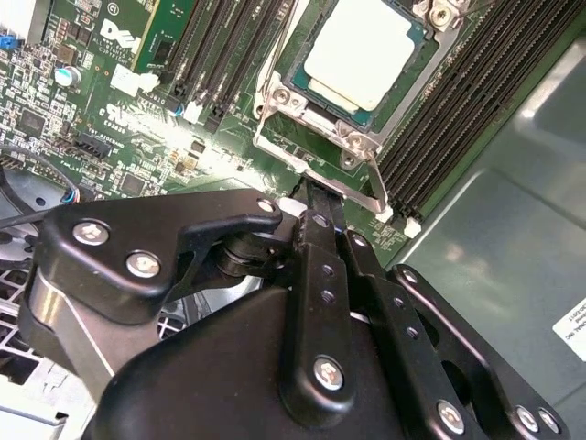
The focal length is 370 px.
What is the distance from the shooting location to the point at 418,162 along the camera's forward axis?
0.677ft

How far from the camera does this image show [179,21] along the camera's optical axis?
158 millimetres

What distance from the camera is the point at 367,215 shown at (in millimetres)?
222

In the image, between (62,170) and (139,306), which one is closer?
(139,306)

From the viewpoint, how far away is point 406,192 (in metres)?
0.213

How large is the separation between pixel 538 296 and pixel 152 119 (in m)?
0.196

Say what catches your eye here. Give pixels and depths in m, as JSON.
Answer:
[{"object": "cpu cover", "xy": [272, 102], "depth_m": 0.185}, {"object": "silver locking lever", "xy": [375, 183], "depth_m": 0.200}]

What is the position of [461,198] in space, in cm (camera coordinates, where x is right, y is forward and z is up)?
(9.8, 20.7, 1.1)

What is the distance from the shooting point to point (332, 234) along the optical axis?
133 millimetres

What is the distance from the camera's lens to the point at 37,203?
0.737 feet

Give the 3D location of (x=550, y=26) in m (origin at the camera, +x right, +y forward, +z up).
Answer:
(0.127, 0.176, 0.094)

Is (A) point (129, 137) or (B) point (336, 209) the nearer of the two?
(B) point (336, 209)

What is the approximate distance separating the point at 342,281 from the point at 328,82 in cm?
11.9

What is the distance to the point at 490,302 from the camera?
159 mm

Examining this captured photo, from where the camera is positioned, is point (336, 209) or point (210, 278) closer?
point (210, 278)

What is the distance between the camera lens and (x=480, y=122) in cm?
19.6

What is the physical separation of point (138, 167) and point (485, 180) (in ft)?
0.630

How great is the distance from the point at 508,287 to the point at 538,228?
0.028 m
